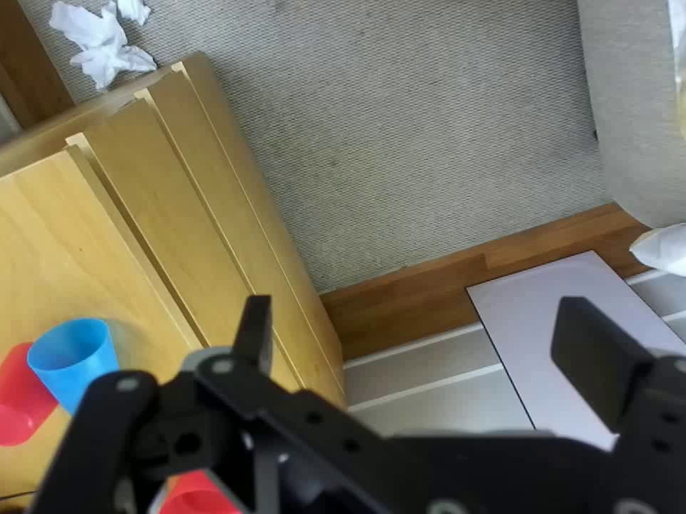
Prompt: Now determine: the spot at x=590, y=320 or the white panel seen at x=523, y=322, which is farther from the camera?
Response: The white panel seen at x=523, y=322, it's more distant.

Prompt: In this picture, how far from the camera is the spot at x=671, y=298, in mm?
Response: It's 1276 mm away.

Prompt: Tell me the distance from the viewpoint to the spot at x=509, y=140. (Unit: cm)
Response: About 124.9 cm.

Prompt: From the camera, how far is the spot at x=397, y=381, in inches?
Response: 49.0 in, roughly.

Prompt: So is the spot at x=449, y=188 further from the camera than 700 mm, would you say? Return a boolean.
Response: True

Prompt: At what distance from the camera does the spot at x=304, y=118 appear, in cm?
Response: The depth is 119.9 cm.

